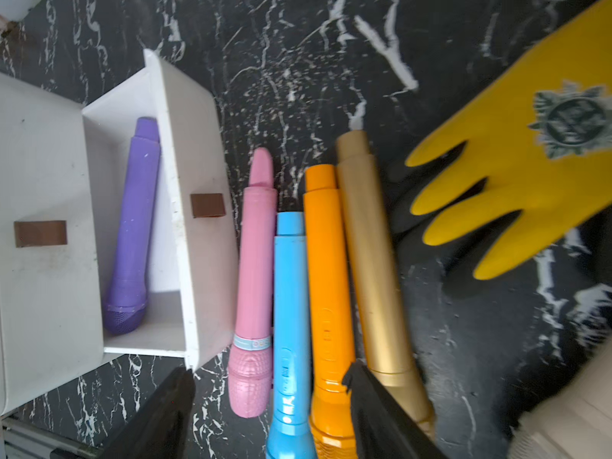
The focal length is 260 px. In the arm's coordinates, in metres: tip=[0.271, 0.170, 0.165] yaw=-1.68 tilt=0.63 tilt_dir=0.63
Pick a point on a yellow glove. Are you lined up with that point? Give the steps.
Yellow glove: pixel (534, 158)
Going straight down, the gripper lands at: (342, 297)
Error right in the image ≈ 0.116 m
Error up in the image ≈ 0.093 m
Image right, in the arm's axes = (cos(yaw), sin(yaw)) = (cos(-1.68), sin(-1.68)) = (-0.109, -0.994)
Image up, in the arm's axes = (-sin(yaw), cos(yaw)) = (0.994, -0.109)
Move = error right × image right + error up × image up = 0.116 × (-0.109, -0.994) + 0.093 × (0.994, -0.109) = (0.080, -0.125) m
Target = tip + move = (0.271, 0.170) + (0.080, -0.125) = (0.351, 0.045) m
Distance to move = √(0.080² + (-0.125)²) = 0.148 m
Lined up (within 0.02 m)? 0.148 ≥ 0.02, so no
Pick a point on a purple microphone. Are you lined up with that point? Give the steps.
Purple microphone: pixel (134, 222)
Going straight down, the gripper lands at: (342, 297)
Error right in the image ≈ -0.233 m
Error up in the image ≈ 0.058 m
Image right, in the arm's axes = (cos(yaw), sin(yaw)) = (cos(-1.68), sin(-1.68)) = (-0.109, -0.994)
Image up, in the arm's axes = (-sin(yaw), cos(yaw)) = (0.994, -0.109)
Move = error right × image right + error up × image up = -0.233 × (-0.109, -0.994) + 0.058 × (0.994, -0.109) = (0.083, 0.225) m
Target = tip + move = (0.271, 0.170) + (0.083, 0.225) = (0.354, 0.395) m
Distance to move = √(0.083² + 0.225²) = 0.240 m
Lined up (within 0.02 m)? 0.240 ≥ 0.02, so no
